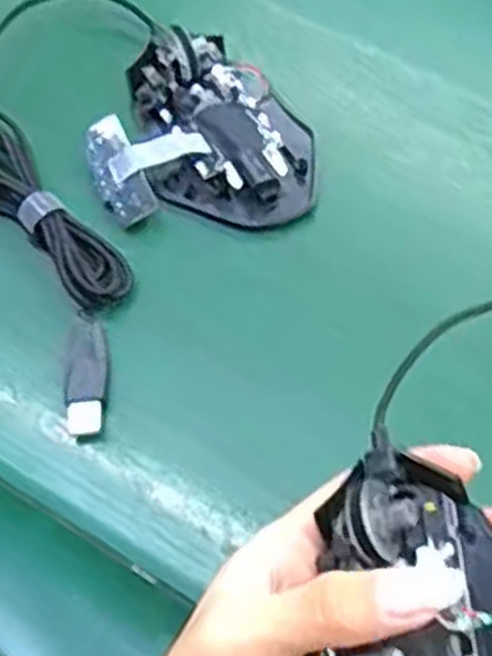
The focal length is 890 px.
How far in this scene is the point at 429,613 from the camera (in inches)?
9.22

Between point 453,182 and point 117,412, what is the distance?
186mm

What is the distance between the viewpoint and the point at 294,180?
410 millimetres

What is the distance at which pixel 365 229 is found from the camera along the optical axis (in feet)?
1.307

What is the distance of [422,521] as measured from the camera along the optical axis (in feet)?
0.864

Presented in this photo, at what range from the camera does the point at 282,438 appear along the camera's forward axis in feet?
1.166

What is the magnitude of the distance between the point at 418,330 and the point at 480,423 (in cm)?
4.9

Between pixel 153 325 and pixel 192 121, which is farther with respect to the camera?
pixel 192 121

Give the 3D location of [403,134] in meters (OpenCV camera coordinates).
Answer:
(0.076, -0.092, 0.428)

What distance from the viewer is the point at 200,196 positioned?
41.0cm

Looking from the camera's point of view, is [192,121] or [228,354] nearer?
[228,354]

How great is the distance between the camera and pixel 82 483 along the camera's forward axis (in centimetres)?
34.8

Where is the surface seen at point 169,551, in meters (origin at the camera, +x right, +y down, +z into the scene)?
(-0.028, 0.085, 0.334)

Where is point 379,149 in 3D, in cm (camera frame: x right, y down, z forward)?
(6.4, -8.4, 42.2)

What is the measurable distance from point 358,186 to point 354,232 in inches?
1.00

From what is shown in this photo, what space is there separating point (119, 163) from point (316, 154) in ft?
0.295

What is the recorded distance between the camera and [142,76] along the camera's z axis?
431 mm

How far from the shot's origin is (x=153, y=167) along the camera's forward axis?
40.7cm

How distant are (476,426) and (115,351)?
15.7 cm

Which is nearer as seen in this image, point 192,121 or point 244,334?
point 244,334

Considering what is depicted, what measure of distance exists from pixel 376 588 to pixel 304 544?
0.155 feet
